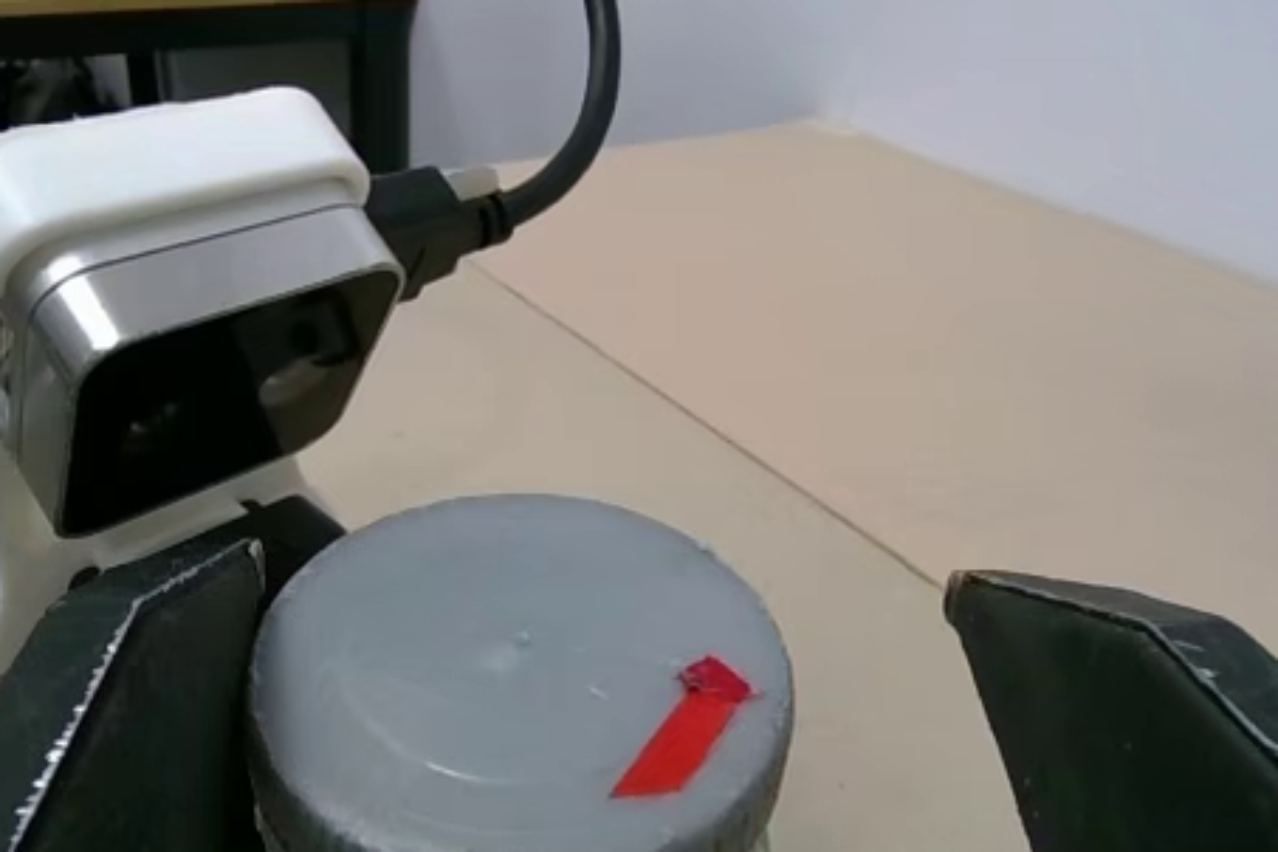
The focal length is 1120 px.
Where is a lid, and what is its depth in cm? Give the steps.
Position in the image: (523, 698)
Endpoints: (252, 723), (791, 723)
Apparent size = 791 − 252 = 539 px
True size ≈ 4.6 cm
Distance from the camera = focal length × true size ÷ apparent size = 1120 × 4.6 ÷ 539 = 9.6 cm
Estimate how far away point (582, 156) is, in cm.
17.8
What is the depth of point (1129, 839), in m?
0.075
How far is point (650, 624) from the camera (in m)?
0.104
